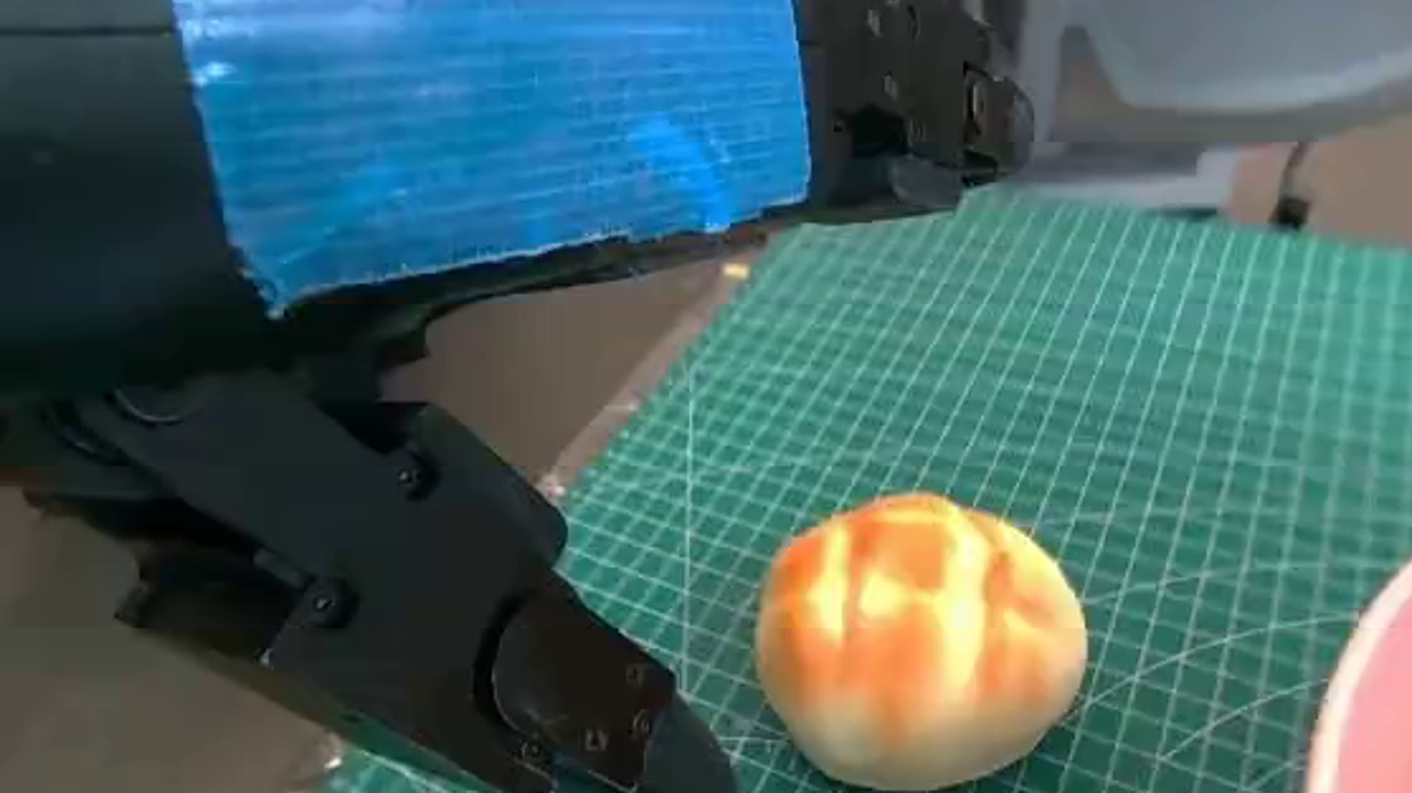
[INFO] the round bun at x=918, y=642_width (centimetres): 7.4
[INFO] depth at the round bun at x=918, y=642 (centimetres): 21.4
